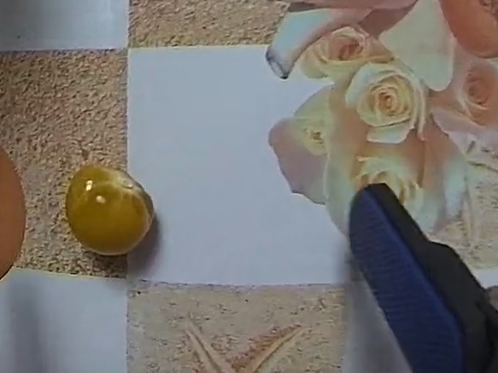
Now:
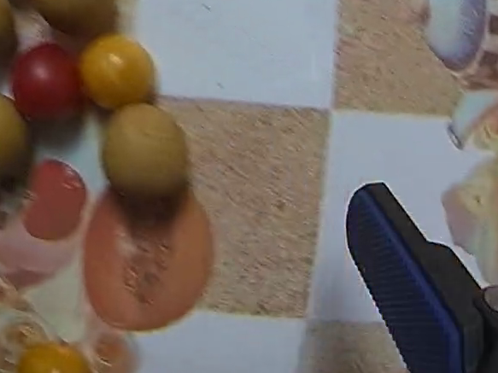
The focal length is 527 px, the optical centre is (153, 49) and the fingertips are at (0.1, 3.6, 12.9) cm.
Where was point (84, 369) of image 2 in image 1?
out of view
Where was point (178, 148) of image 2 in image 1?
out of view
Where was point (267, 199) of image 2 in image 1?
[70, 148]
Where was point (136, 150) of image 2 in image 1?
out of view
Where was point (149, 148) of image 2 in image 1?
out of view
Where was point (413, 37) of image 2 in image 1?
out of view
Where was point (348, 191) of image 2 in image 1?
[153, 135]
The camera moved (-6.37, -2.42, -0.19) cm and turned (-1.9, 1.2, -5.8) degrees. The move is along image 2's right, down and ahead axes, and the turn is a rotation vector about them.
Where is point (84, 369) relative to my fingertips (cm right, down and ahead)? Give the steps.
In image 1: out of view, so can't triangulate
Depth by eye ≈ 14.3 cm
Right of the camera ≈ -2.2 cm
Down from the camera ≈ 10.1 cm
Offset = (right, down, depth) - fingertips = (-2.2, 10.1, 14.3) - (0.1, 3.6, 12.9) = (-2.3, 6.5, 1.4) cm
Between the fingers? no
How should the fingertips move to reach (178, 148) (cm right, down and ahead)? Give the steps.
In image 1: out of view, so can't triangulate
Depth by eye ≈ 14.2 cm
Right of the camera = (x - centre x) * depth / focal length = (178 - 153) * 14.2 / 527 = 0.7 cm
Down from the camera = (y - centre y) * depth / focal length = (148 - 49) * 14.2 / 527 = 2.7 cm
Offset = (right, down, depth) - fingertips = (0.7, 2.7, 14.2) - (0.1, 3.6, 12.9) = (0.6, -0.9, 1.3) cm
Between the fingers? maybe
